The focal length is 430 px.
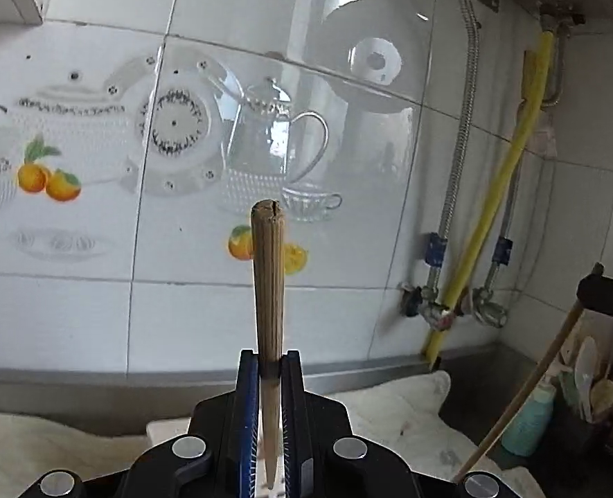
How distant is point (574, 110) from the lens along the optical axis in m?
0.62

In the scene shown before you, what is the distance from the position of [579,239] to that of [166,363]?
0.66 m

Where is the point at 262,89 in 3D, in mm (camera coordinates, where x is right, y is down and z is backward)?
(-44, -167, -424)

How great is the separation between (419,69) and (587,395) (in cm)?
55.1

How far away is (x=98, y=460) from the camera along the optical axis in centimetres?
39.3

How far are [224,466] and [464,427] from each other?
0.69m

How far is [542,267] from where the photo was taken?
2.247 ft

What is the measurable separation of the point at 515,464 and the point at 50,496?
69.9 cm

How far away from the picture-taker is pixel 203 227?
0.43 meters

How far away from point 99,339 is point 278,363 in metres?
0.36

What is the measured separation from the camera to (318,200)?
1.612ft

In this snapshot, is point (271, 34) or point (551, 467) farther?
point (551, 467)

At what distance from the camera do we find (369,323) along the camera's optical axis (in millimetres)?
582

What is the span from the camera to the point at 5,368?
0.36 m

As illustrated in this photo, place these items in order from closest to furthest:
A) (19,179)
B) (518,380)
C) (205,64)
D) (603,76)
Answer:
(19,179) < (205,64) < (603,76) < (518,380)

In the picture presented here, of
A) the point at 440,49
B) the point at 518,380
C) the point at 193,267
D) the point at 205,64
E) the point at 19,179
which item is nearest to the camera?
the point at 19,179

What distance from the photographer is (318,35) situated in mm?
436

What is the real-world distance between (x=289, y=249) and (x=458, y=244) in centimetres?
28.8

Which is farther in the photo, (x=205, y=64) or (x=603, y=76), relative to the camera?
(x=603, y=76)

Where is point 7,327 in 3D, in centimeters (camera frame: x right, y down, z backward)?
(-30.6, 8.1, -35.5)

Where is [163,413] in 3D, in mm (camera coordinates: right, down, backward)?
(-159, 187, -439)

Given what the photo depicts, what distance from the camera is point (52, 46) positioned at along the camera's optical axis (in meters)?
0.31

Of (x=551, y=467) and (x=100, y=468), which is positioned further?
(x=551, y=467)
